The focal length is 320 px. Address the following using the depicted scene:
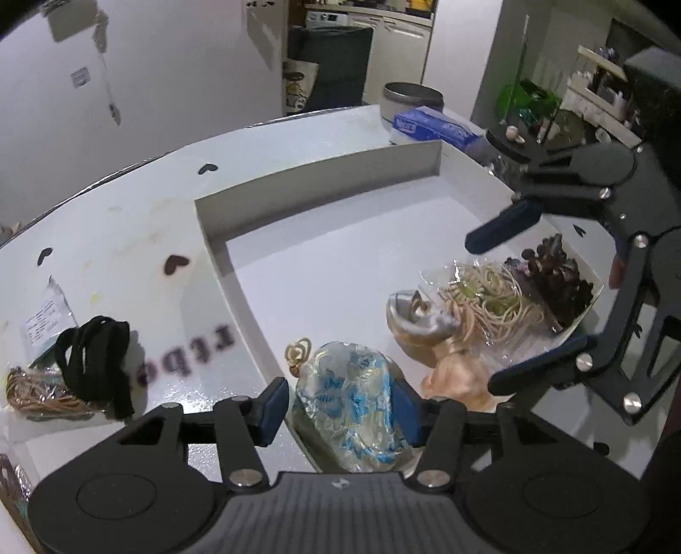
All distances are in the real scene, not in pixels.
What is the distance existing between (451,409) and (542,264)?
0.235m

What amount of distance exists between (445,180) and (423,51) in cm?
178.0

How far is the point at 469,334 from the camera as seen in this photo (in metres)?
0.230

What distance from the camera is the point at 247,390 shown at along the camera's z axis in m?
0.222

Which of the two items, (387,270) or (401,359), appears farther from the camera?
(387,270)

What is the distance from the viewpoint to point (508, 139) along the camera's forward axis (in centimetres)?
34.5

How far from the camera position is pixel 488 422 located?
89mm

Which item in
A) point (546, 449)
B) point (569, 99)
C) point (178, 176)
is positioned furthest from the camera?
point (569, 99)

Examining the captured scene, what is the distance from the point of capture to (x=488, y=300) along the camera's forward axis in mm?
242

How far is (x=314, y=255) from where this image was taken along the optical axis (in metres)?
0.294

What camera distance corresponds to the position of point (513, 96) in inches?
48.21

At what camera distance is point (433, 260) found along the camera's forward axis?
0.304 meters

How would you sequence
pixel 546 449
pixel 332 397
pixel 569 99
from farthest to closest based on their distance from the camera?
pixel 569 99 → pixel 332 397 → pixel 546 449

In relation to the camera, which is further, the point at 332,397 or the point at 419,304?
the point at 419,304

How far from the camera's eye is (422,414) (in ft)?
0.354

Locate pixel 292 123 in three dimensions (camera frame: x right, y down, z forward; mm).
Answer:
(-79, -316, 463)

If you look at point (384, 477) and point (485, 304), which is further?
point (485, 304)

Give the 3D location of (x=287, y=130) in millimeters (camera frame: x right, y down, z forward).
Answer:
(-84, -290, 446)

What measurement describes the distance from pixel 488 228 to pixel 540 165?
0.059 m

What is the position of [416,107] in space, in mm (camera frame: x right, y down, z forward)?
(127, -339, 439)

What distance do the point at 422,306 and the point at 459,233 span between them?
154 mm

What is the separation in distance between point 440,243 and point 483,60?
1612mm

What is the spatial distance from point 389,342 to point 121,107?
1.065 meters
